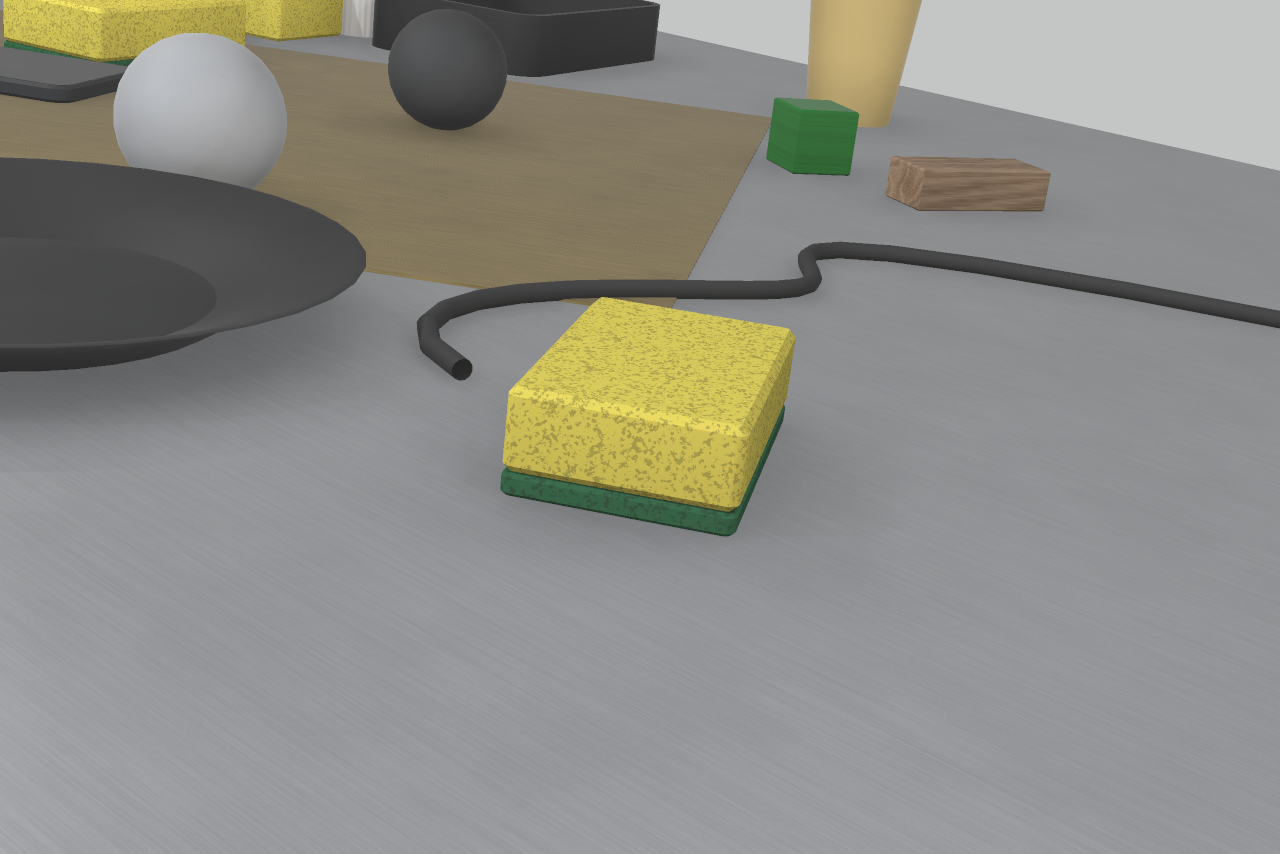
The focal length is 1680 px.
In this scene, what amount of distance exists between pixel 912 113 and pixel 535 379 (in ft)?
2.246

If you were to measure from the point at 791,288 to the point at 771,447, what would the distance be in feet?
0.511

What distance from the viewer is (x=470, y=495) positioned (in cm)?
40.2

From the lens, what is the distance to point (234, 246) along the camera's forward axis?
0.545 metres

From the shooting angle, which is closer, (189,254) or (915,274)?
(189,254)

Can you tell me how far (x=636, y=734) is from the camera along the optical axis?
1.008 ft

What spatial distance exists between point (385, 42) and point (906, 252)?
0.483 metres

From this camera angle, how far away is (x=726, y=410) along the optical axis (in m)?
0.396

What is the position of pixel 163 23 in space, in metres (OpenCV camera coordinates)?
(-0.248, -0.210, 0.874)

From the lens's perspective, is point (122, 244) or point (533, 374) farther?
point (122, 244)

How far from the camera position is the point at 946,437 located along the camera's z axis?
479 millimetres

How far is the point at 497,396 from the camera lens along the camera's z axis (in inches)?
18.48

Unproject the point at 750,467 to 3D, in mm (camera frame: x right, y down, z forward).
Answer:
(27, 10, 404)

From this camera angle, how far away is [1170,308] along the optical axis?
0.649m

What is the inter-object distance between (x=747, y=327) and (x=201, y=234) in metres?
0.200

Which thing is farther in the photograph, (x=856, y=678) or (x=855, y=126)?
(x=855, y=126)

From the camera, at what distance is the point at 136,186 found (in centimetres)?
57.7
